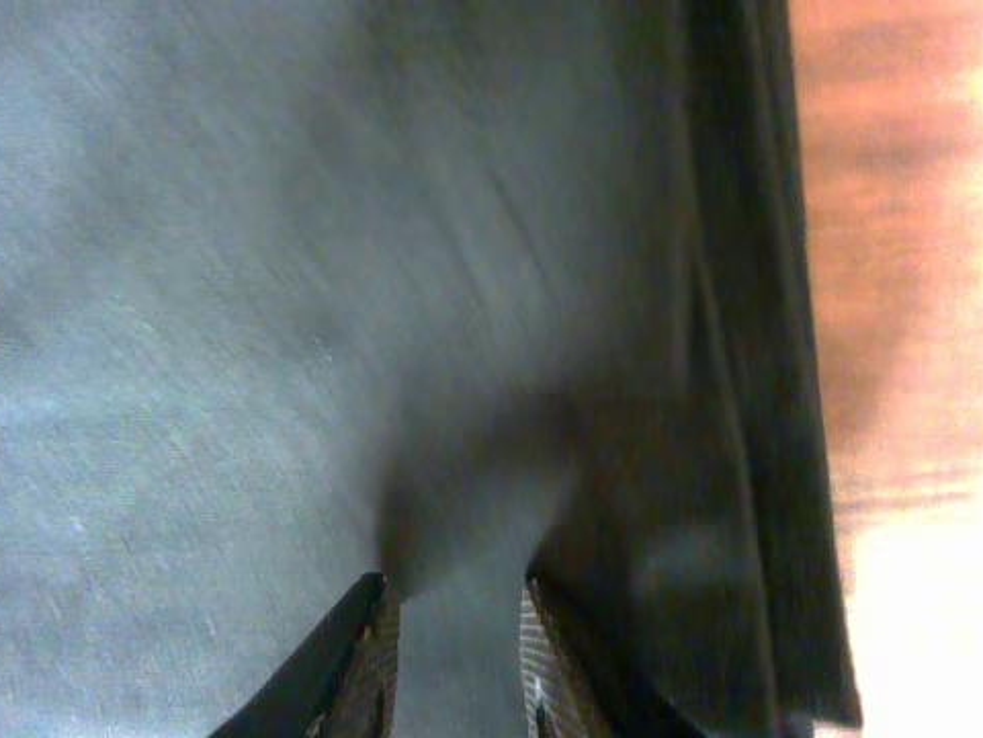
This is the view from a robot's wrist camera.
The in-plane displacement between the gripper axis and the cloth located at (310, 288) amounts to 1.9 cm left and 4.4 cm up.
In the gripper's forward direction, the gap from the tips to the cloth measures 1.1 cm.
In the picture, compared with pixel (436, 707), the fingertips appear higher.
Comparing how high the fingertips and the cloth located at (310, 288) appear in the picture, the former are lower.
